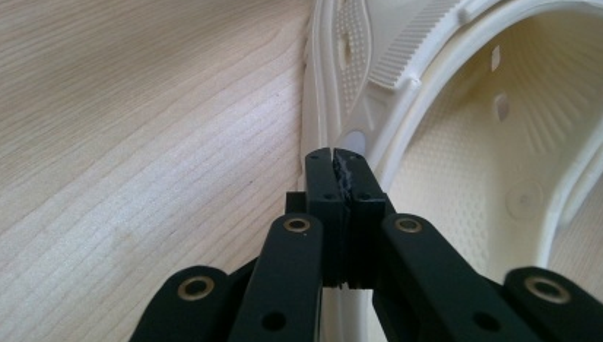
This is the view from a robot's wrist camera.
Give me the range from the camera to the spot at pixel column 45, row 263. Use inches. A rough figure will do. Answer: About 5 inches.
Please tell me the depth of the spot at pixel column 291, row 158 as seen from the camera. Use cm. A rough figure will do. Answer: About 16 centimeters.
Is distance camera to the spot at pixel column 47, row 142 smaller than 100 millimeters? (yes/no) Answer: No.
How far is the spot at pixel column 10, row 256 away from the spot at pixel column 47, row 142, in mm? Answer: About 47 millimeters.
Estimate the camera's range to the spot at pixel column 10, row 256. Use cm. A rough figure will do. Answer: About 12 centimeters.
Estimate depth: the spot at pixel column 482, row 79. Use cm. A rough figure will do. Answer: About 18 centimeters.
